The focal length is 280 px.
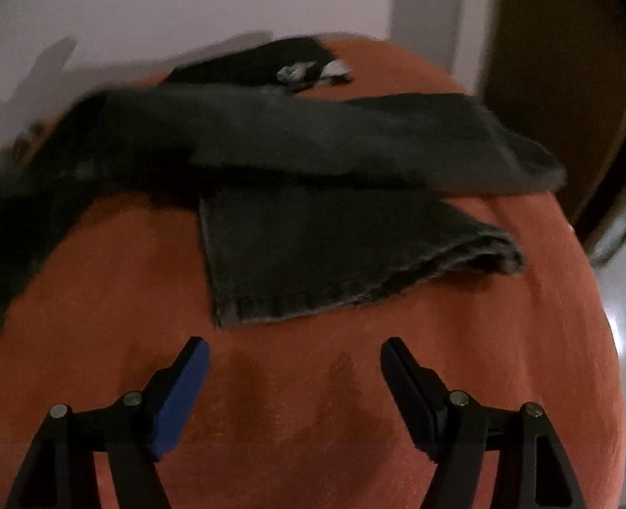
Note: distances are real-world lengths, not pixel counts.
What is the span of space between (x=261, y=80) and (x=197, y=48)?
0.570 meters

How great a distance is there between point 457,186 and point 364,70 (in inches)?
12.44

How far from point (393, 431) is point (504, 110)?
989 millimetres

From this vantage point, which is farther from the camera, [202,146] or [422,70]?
[422,70]

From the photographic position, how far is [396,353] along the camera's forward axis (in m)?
0.099

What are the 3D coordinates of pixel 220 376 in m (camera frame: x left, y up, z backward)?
(0.055, -0.073, -0.151)

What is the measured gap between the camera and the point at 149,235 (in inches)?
8.59

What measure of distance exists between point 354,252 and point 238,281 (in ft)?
0.251

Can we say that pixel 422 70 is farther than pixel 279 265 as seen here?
Yes

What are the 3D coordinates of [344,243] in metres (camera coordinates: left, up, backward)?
(-0.020, 0.007, -0.181)

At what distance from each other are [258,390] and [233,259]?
8.8 centimetres

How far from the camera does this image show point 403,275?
16.6 cm

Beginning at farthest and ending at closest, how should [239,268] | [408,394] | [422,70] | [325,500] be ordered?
[422,70]
[239,268]
[325,500]
[408,394]

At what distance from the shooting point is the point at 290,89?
0.359 metres

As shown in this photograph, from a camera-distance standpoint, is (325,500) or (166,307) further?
(166,307)

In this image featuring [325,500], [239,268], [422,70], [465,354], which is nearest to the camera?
[325,500]

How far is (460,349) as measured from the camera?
14.8cm

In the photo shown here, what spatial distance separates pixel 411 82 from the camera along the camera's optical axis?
0.367 meters

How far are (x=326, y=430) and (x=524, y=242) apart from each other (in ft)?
0.685

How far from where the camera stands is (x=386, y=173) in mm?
209

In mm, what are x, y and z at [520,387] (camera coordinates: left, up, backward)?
(-134, -82, -128)

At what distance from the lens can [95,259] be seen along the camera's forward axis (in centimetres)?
20.7

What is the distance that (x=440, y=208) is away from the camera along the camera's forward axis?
0.179 meters
